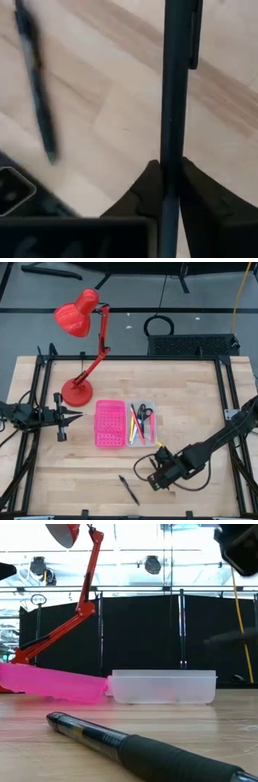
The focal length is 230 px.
At what distance from the camera does the pen at (175, 85) appear? In centimetres, please. Roughly is fine. Number only. -> 8
At what distance from the camera does point (34, 39) appear? In centimetres, please. Roughly is fine. Number only. -> 17
At what distance from the camera does point (209, 164) appear? In centimetres, please. Roughly is fine. Number only. -> 15
At what distance from the camera does point (16, 210) appear? In centimetres, please. Roughly is fine. Number only. -> 21
At what distance from the camera does point (234, 107) appear? In centimetres, please. Roughly is fine. Number only. -> 13
At what distance from the camera does point (135, 38) appear? In centimetres, please. Roughly is fine. Number only. -> 14
Could you work out the distance between the pen at (175, 85) and point (135, 38)? In centimetres, please. Roughly is fine. Number only. -> 7
Q: distance between point (237, 137) and point (140, 119)? In centimetres, please. Roughly is fine. Number only. -> 6
